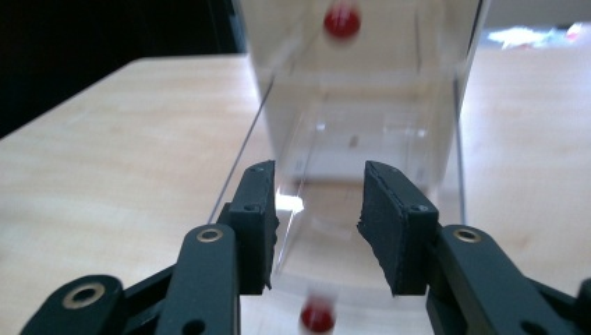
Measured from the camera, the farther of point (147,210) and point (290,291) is point (147,210).
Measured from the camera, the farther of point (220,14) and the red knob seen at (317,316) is point (220,14).
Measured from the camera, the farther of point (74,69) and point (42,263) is point (74,69).
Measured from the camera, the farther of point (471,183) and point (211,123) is point (211,123).
